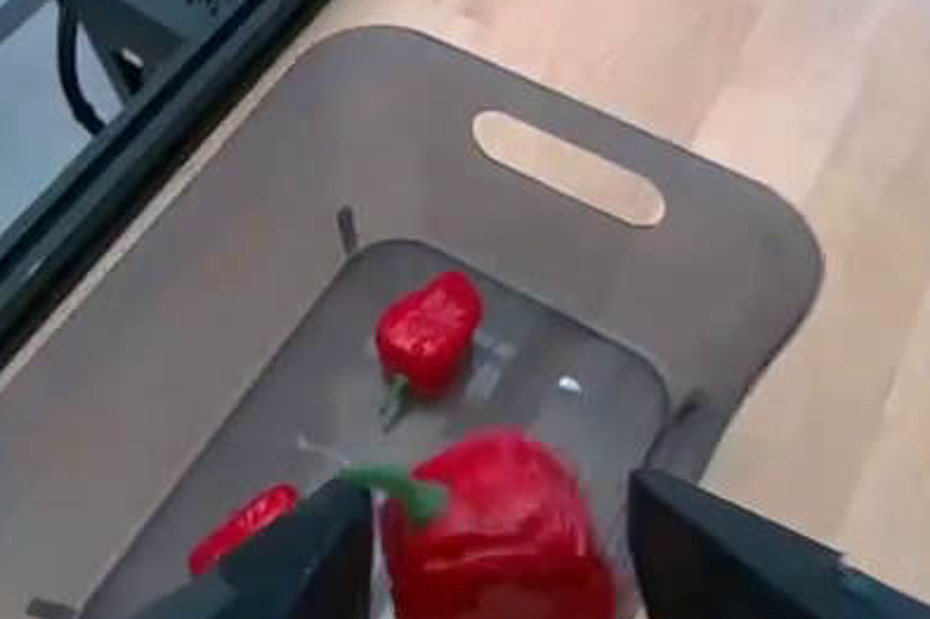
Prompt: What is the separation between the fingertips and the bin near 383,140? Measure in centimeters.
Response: 14.9 cm

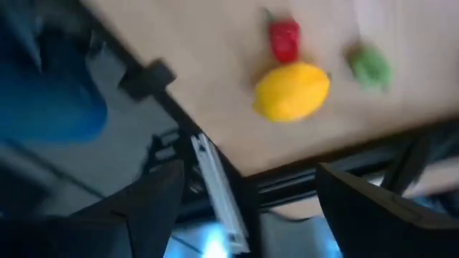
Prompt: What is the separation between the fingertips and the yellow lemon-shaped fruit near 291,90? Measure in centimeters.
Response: 10.2 cm

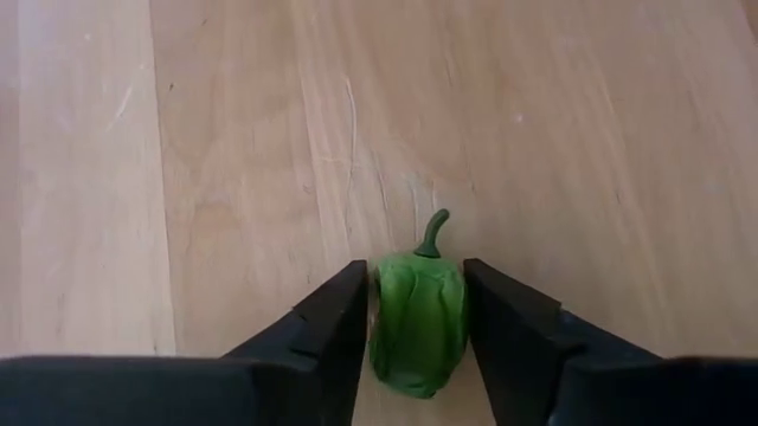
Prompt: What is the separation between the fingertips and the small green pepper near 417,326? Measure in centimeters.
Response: 2.5 cm

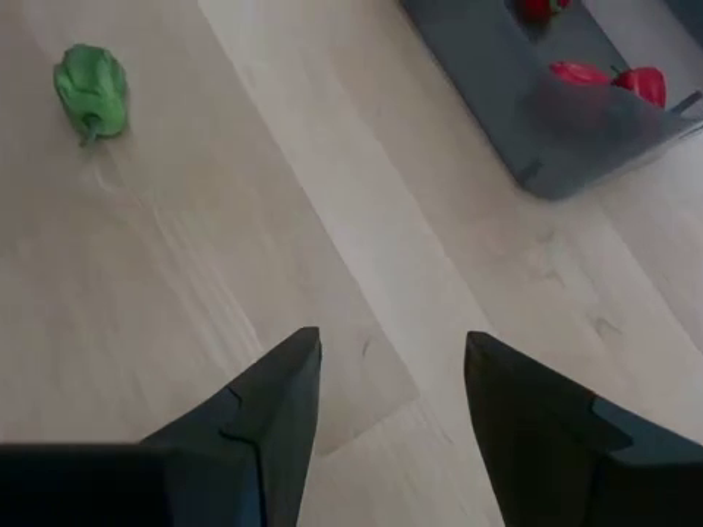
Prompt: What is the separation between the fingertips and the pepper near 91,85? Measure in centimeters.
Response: 16.4 cm

